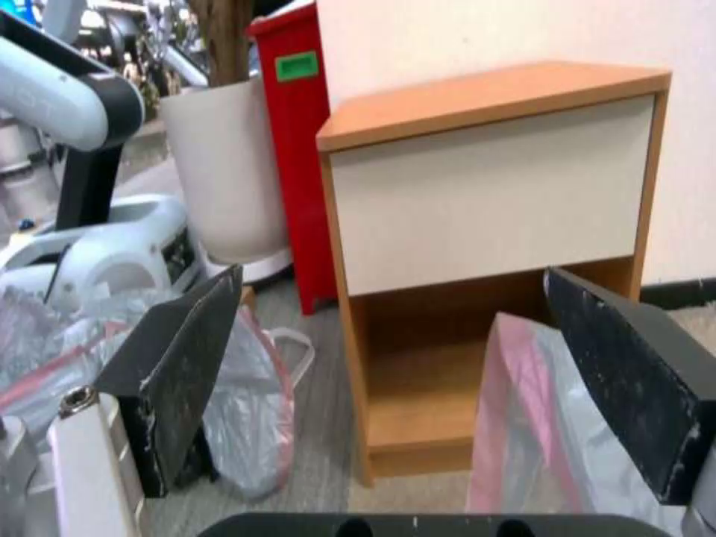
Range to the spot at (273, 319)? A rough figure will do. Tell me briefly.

The estimated depth of the spot at (273, 319) from the camera is 41 inches.

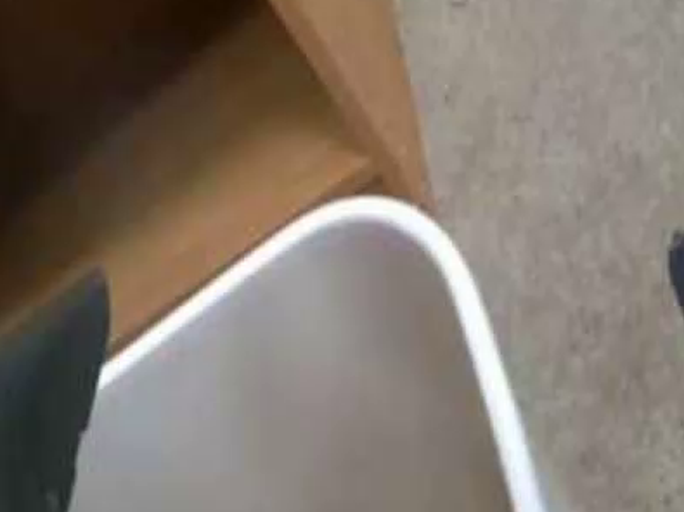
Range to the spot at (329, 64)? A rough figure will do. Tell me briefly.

The estimated depth of the spot at (329, 64) from the camera is 20 inches.

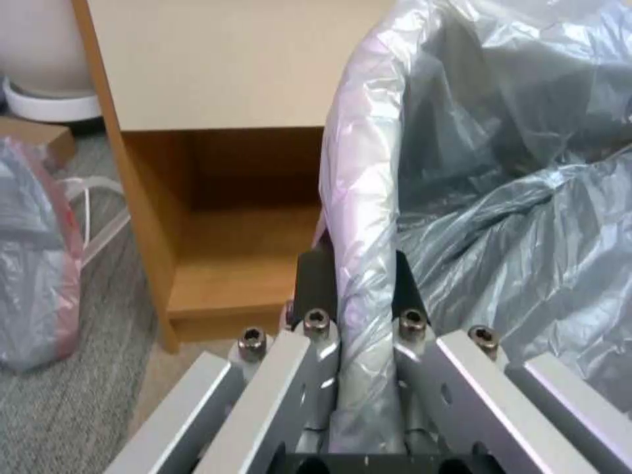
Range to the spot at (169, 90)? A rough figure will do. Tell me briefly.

The estimated depth of the spot at (169, 90) from the camera is 12 inches.

